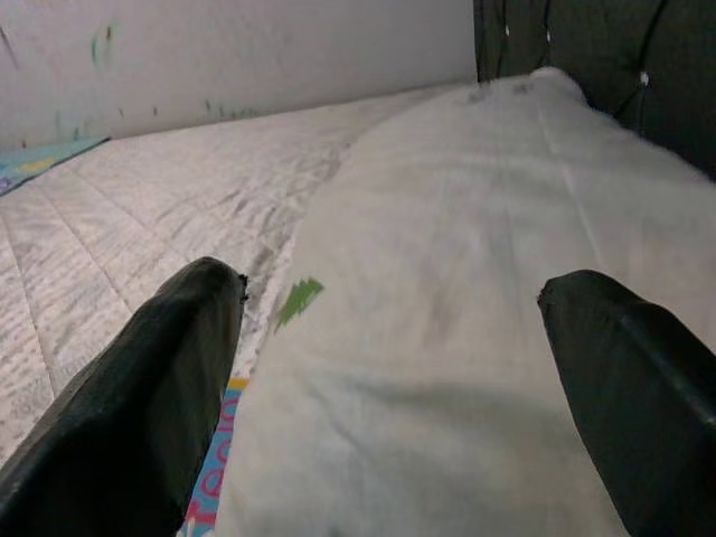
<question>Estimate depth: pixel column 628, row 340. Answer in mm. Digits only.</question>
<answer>73</answer>
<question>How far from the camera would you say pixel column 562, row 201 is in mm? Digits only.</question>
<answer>235</answer>
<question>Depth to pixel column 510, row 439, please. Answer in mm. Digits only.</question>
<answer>167</answer>
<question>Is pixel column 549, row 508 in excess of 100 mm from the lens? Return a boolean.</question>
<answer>true</answer>
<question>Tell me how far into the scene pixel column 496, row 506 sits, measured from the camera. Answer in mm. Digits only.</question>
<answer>169</answer>
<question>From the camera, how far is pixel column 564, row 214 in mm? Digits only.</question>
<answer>226</answer>
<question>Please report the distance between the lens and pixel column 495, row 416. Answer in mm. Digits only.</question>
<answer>171</answer>
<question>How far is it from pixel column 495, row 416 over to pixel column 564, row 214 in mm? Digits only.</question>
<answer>111</answer>
